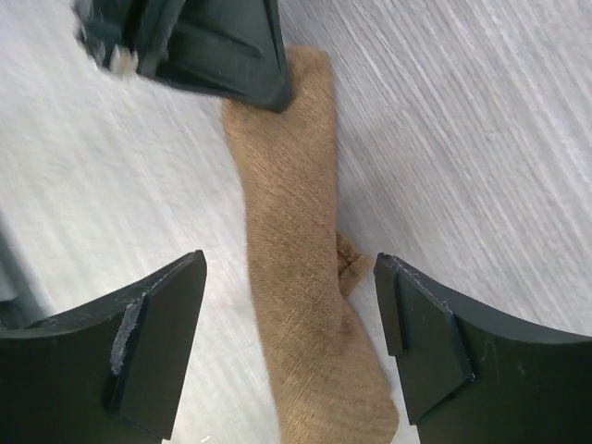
Operator: How far away from the fingertips is the tan-brown cloth napkin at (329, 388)?
Robot: 6.7 centimetres
